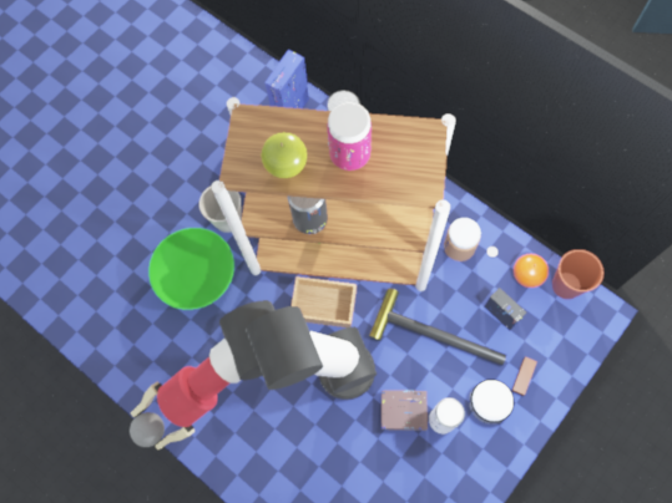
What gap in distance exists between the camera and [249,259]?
148.9 centimetres

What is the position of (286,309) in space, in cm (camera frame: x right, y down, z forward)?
(-7.4, 8.5, 108.5)

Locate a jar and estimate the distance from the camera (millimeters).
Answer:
[349, 136], 1067 millimeters

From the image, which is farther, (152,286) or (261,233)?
(152,286)

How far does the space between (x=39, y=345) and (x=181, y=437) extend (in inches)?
47.13

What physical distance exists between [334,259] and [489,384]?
40.9 cm

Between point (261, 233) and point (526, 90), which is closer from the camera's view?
point (261, 233)

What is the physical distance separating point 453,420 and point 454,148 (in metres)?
1.056

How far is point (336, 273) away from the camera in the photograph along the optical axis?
1.572 m

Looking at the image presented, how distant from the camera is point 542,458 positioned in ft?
6.805

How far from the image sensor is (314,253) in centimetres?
158.8

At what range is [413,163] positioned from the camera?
1169 millimetres

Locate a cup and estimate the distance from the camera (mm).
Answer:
[577, 274], 1550 mm

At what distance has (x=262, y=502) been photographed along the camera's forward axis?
4.726ft

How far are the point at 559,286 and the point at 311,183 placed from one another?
62.4 cm

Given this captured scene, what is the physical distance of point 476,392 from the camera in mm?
1460

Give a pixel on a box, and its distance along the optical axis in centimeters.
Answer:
(504, 309), 146.4 centimeters

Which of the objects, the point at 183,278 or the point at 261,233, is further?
the point at 183,278

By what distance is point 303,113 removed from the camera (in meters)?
1.205

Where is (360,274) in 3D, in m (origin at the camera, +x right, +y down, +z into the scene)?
(0.053, 0.049, 1.570)
